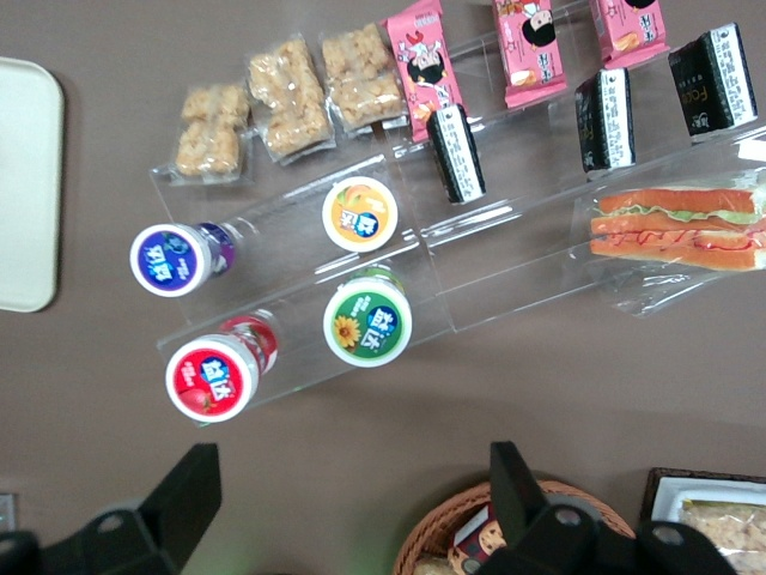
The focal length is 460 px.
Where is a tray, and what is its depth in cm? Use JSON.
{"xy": [24, 181], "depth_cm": 49.8}
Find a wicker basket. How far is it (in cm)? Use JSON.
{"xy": [480, 527], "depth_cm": 48.1}
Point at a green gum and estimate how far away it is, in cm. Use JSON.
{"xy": [370, 319], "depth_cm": 28.4}
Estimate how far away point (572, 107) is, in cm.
48.3
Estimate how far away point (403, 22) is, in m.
0.41
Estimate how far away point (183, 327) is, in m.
0.52
